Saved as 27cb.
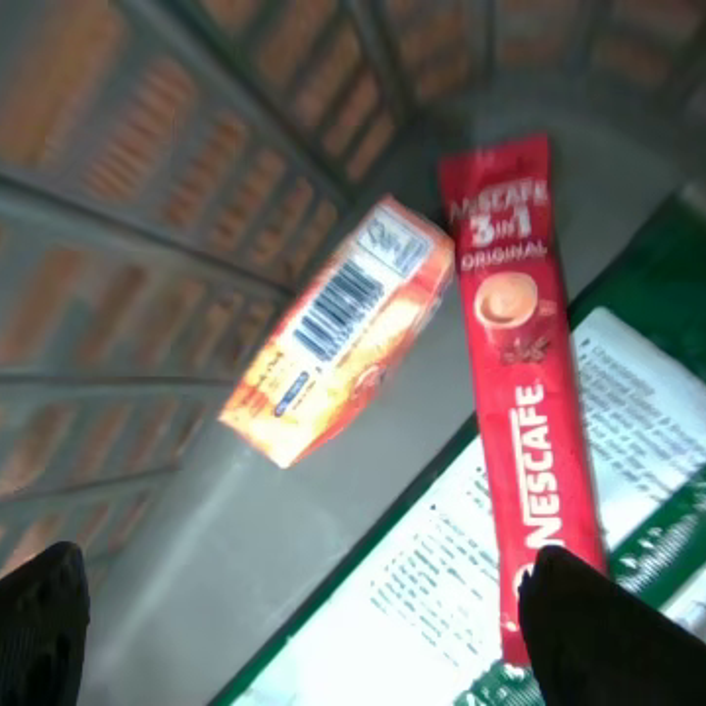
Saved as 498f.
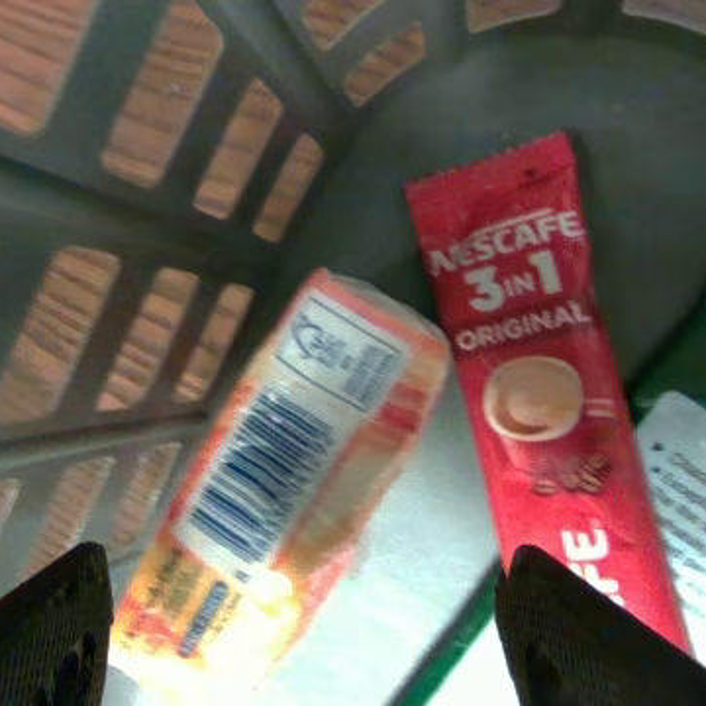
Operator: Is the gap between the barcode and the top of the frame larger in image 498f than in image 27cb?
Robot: Yes.
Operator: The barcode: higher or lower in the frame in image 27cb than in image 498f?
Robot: Higher.
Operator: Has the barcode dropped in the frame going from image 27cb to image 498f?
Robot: Yes.
